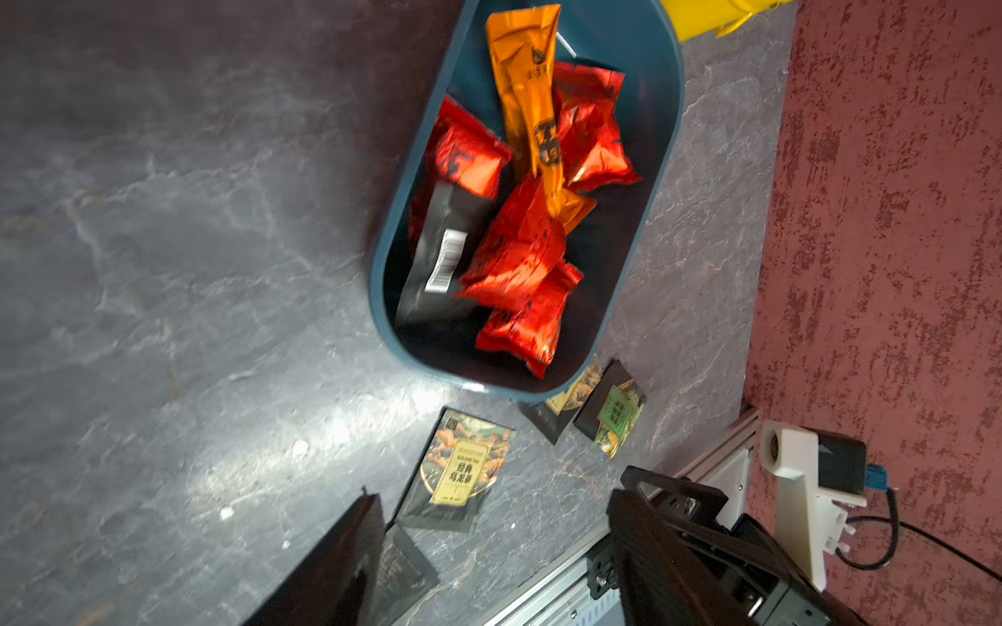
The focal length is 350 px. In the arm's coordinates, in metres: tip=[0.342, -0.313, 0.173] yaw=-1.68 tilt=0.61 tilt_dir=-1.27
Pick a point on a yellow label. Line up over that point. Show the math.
Yellow label: pixel (464, 468)
Where the gripper would land: (362, 342)
Offset right in the picture ≈ 0.069 m
Offset up in the picture ≈ -0.113 m
Picture right, in the arm's axes = (cos(yaw), sin(yaw)) = (cos(-1.68), sin(-1.68)) = (-0.109, -0.994)
Picture up, in the arm's axes = (-sin(yaw), cos(yaw)) = (0.994, -0.109)
Move = offset right * picture right + offset up * picture up = 0.069 * (-0.109, -0.994) + (-0.113) * (0.994, -0.109) = (-0.120, -0.056) m
Target = tip + move = (0.342, -0.313) + (-0.120, -0.056) = (0.222, -0.369) m
Length of the move = sqrt((-0.120)^2 + (-0.056)^2) = 0.132 m
Lined up before moving (within 0.02 m)? 0.132 >= 0.02, so no
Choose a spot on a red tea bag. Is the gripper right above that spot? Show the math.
Red tea bag: pixel (586, 87)
Where the gripper would land: (362, 342)
Offset right in the picture ≈ 0.155 m
Offset up in the picture ≈ 0.155 m
Picture right, in the arm's axes = (cos(yaw), sin(yaw)) = (cos(-1.68), sin(-1.68)) = (-0.109, -0.994)
Picture up, in the arm's axes = (-sin(yaw), cos(yaw)) = (0.994, -0.109)
Move = offset right * picture right + offset up * picture up = 0.155 * (-0.109, -0.994) + 0.155 * (0.994, -0.109) = (0.137, -0.171) m
Target = tip + move = (0.342, -0.313) + (0.137, -0.171) = (0.479, -0.484) m
Length of the move = sqrt(0.137^2 + (-0.171)^2) = 0.219 m
Lined up (within 0.02 m)? 0.219 >= 0.02, so no
